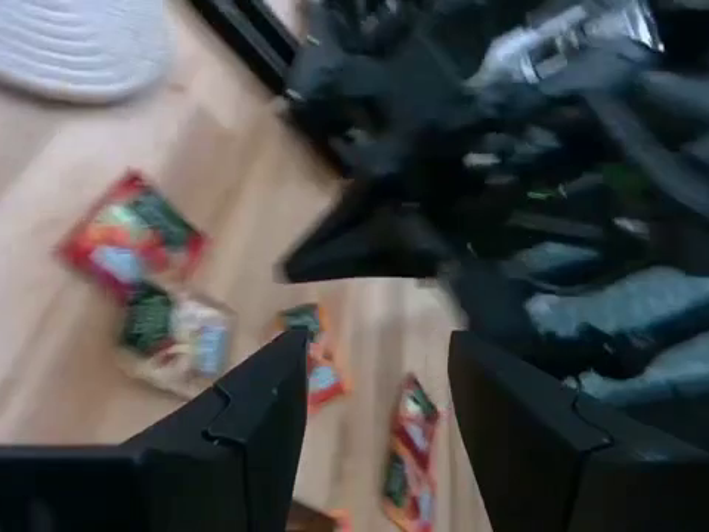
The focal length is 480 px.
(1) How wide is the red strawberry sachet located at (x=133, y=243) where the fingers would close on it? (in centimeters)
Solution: 6.0 cm
